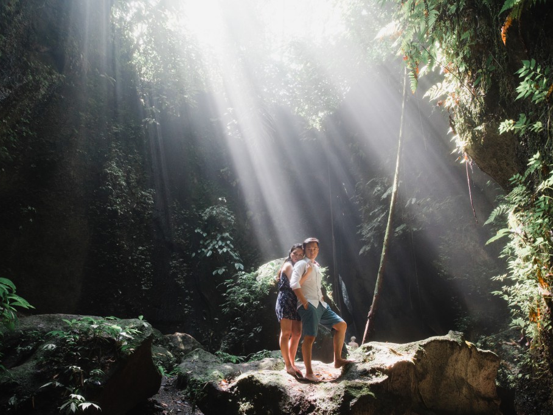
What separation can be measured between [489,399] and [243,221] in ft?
27.8

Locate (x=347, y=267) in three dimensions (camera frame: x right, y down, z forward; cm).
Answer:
(276, 234, 1265)

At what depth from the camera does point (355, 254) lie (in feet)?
40.9

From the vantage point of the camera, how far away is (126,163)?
9191mm

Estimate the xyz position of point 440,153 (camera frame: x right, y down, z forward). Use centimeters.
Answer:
(466, -154, 937)

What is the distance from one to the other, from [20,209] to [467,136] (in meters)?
8.01

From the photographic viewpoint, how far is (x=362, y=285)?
11.8 meters

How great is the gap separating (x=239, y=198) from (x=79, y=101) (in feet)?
19.4

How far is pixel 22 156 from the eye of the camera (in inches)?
251

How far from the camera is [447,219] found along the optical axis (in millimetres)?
9153

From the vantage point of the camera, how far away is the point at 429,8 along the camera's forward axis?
3.53 m

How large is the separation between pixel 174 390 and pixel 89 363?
175 cm

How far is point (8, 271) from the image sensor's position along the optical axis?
5833 millimetres

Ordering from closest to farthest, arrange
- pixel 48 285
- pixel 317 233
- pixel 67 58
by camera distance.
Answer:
1. pixel 48 285
2. pixel 67 58
3. pixel 317 233

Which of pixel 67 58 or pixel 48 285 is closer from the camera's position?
pixel 48 285

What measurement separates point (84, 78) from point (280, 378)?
861cm

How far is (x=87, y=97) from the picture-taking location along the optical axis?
823 centimetres

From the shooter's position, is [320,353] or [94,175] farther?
[94,175]

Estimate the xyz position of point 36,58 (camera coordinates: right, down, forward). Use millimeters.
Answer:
(-5239, -3253, 6779)

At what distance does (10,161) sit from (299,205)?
32.5 ft

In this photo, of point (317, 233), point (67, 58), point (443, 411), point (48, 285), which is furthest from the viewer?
point (317, 233)

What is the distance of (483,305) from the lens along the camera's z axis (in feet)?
26.8
